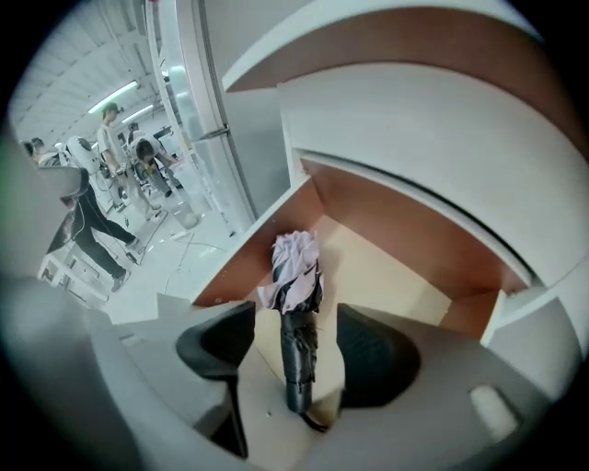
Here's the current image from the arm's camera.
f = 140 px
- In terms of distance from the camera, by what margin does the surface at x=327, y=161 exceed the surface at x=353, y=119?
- 61 mm
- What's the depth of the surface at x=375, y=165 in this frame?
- 96 mm
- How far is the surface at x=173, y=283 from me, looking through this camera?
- 799 mm
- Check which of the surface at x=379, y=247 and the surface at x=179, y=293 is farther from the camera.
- the surface at x=179, y=293
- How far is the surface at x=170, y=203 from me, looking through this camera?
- 1586 mm
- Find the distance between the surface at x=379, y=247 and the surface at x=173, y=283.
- 1241 mm
